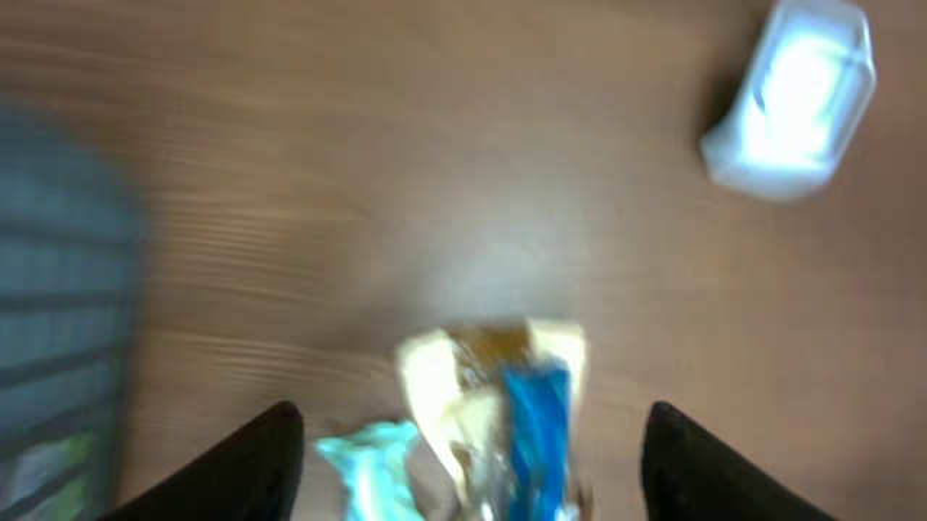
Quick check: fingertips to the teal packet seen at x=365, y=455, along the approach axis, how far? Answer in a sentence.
The forward distance from the fingertips along the approach axis to the teal packet seen at x=365, y=455 is 19.3 centimeters.
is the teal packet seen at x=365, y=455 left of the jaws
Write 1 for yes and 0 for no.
1
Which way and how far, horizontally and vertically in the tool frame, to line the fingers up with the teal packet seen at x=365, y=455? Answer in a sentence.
To center the teal packet seen at x=365, y=455 on the tool axis, the gripper moves 7.8 centimeters left and 22.7 centimeters down.
